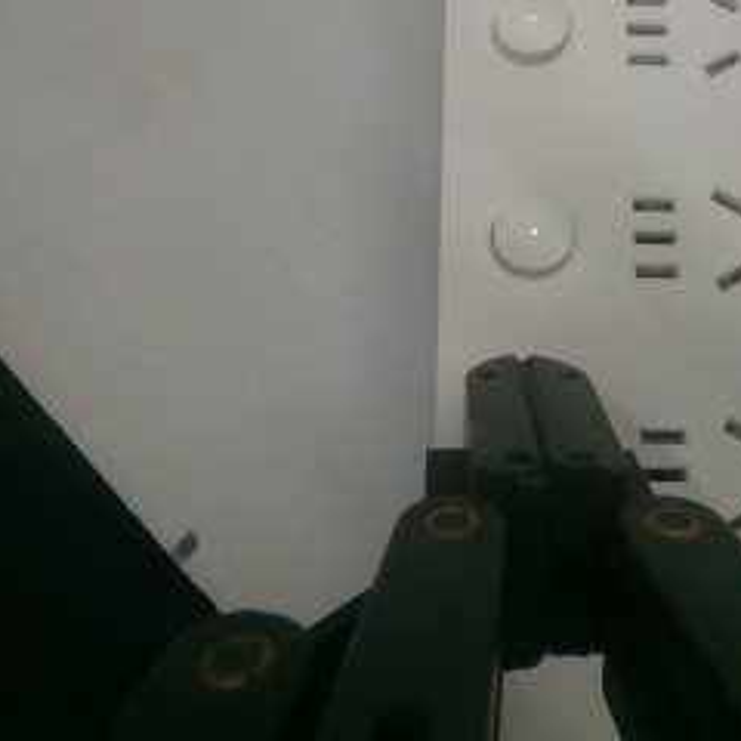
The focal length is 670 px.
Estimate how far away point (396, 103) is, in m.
0.158
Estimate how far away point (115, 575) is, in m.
0.140
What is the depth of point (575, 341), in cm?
11.2
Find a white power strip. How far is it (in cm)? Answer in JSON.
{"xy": [625, 230], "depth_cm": 12.0}
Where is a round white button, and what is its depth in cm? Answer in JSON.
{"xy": [535, 226], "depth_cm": 11.9}
